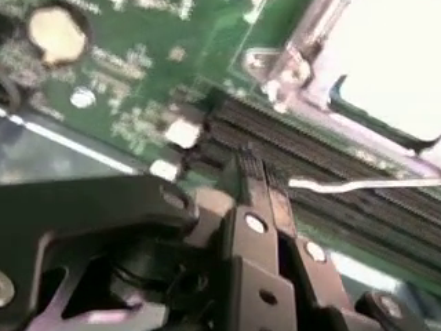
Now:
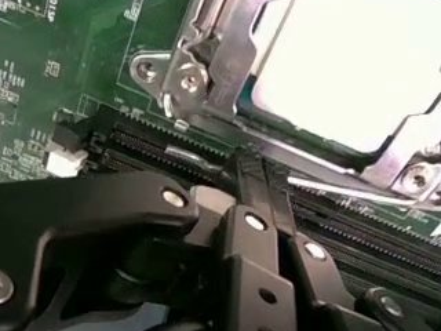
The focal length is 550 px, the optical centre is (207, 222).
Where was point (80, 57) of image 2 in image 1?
[202, 47]
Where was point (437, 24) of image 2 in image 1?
out of view
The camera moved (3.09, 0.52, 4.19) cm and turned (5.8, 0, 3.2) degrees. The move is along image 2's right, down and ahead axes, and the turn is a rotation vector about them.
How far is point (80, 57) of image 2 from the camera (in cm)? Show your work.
Match in image 1: (202, 47)
Lens distortion: small
With the camera's turn undone = (202, 47) rotated by (-5.8, 0, -3.2) degrees = (194, 107)
Disparity in x = 194 - 80 = 114 px
Pixels from centre = 194 - 207 = -13 px
Depth = (focal length · move right - pixels from centre · move ahead) / disparity = (550 · 3.09 - (-13) · 4.19) / 114 = (1699.5 - (-54.47)) / 114 = 1753.97 / 114 = 15.4 cm
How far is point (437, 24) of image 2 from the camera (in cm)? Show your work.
Match in image 1: out of view, so can't triangulate
Depth ≈ 12.7 cm
